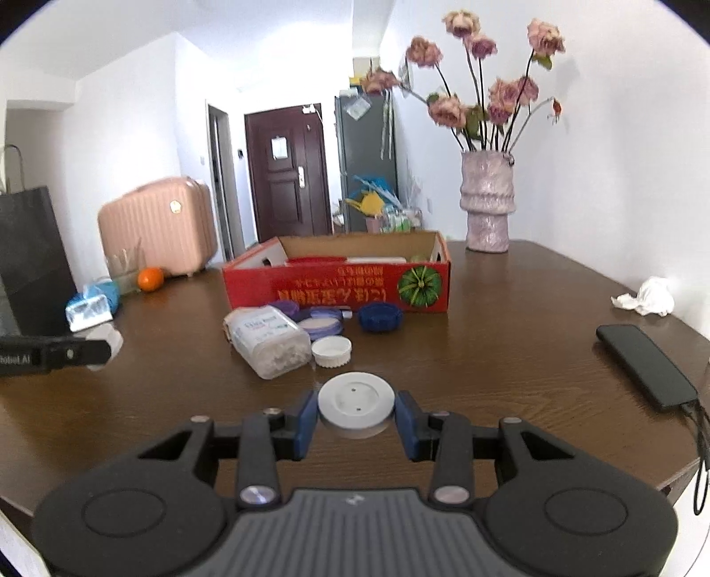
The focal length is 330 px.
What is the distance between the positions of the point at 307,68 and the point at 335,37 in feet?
3.204

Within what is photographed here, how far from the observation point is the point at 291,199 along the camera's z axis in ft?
15.383

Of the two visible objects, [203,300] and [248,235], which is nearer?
[203,300]

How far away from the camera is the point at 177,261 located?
2.338 ft

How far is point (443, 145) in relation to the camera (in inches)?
62.52

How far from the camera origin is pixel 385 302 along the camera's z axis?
17.48 inches

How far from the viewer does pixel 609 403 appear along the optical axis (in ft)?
0.763

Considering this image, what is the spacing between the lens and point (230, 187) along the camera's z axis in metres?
3.851

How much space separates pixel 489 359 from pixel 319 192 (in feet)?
15.819

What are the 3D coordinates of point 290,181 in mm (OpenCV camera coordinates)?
(-1003, -2091, 4575)

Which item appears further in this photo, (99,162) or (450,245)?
(99,162)

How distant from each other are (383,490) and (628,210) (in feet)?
2.282

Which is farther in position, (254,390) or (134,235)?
(134,235)

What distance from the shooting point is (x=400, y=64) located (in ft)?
6.600

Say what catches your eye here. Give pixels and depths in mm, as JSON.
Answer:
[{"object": "red box", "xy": [337, 284], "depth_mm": 443}, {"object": "flat white disc", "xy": [356, 400], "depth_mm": 133}]

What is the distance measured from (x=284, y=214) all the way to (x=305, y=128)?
137.0 centimetres

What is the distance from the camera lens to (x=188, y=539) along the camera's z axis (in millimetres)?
40

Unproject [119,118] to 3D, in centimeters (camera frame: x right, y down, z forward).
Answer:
(-227.6, -194.0, 207.3)
